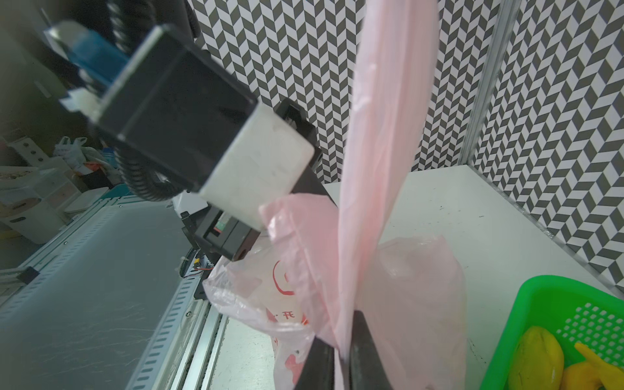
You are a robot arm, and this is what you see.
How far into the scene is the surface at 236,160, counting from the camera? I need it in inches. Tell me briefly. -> Approximately 2.4 in.
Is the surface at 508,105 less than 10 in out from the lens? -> no
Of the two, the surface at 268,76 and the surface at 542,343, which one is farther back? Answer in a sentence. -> The surface at 268,76 is the more distant one.
